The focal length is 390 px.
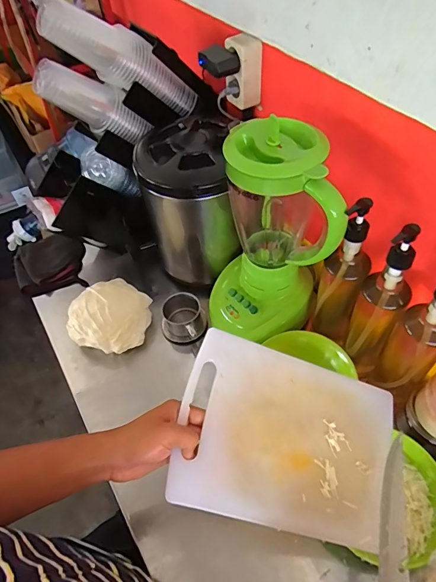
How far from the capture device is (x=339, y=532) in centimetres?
47.4

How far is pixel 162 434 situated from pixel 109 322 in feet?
1.081

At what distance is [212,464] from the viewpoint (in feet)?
1.495

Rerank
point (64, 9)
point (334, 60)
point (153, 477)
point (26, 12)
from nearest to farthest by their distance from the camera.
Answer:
point (334, 60)
point (64, 9)
point (153, 477)
point (26, 12)

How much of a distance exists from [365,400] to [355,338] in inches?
4.70

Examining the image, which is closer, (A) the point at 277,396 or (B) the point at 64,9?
(A) the point at 277,396

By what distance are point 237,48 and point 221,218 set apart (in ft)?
0.936

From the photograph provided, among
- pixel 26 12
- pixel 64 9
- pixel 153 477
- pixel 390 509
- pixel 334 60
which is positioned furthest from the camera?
pixel 26 12

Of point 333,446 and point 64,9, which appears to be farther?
point 64,9

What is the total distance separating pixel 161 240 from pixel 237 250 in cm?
18.2

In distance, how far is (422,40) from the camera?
16.19 inches

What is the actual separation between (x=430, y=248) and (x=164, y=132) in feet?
1.589

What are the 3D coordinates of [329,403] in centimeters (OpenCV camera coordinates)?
(15.1, 15.4, 52.9)

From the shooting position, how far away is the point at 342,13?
48.5cm

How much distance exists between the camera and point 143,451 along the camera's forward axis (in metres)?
0.427

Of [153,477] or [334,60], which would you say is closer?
[334,60]

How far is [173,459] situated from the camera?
442 millimetres

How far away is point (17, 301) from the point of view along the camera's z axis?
183.5cm

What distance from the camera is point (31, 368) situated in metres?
1.552

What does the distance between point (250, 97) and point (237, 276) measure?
12.65 inches

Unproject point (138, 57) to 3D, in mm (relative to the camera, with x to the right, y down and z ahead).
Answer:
(-137, -405, 675)

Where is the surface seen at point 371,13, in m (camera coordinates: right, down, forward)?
(0.178, -0.320, 0.449)

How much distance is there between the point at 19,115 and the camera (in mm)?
1310
